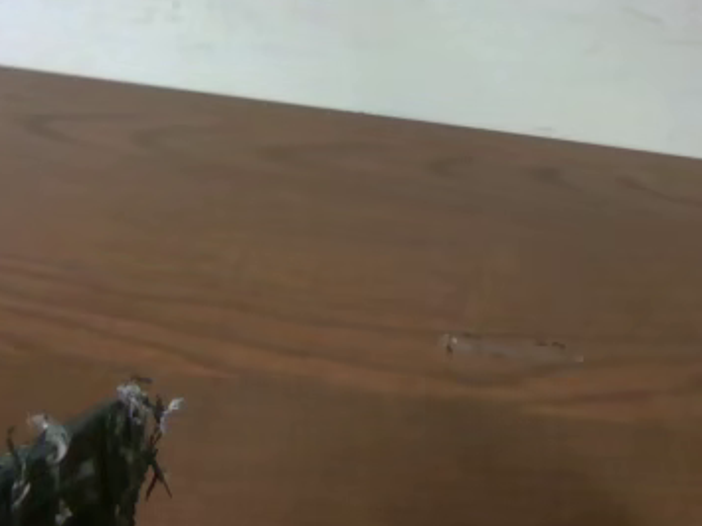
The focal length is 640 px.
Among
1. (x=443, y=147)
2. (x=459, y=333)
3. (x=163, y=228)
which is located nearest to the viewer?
(x=459, y=333)

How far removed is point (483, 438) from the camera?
30.7cm

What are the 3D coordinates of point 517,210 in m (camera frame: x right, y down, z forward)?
(0.128, -0.040, 0.482)

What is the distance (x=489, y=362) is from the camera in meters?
0.348

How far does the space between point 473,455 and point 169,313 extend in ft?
0.598

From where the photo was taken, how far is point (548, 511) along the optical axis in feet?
0.903

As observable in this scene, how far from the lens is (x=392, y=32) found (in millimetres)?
566

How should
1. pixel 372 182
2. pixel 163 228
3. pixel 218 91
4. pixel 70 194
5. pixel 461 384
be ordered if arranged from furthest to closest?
pixel 218 91 → pixel 372 182 → pixel 70 194 → pixel 163 228 → pixel 461 384

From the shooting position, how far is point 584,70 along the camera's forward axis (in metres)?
0.555

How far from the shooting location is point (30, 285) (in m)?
0.386

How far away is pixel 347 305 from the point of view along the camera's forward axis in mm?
383

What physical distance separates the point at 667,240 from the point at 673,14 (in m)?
0.212

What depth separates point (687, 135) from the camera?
57.2 centimetres

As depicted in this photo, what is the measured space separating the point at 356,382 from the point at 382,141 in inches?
11.32

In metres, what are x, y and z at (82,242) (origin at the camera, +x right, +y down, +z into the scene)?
(-0.162, -0.014, 0.422)

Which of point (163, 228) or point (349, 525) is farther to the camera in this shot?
point (163, 228)

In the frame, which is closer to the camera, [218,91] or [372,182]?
[372,182]

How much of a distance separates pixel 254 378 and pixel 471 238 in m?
0.189

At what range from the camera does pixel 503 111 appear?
59.0cm

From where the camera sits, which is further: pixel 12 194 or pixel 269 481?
pixel 12 194

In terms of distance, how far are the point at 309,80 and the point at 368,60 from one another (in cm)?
6.0

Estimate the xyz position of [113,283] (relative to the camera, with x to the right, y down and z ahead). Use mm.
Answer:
(-133, 11, 391)

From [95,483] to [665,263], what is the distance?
0.430m
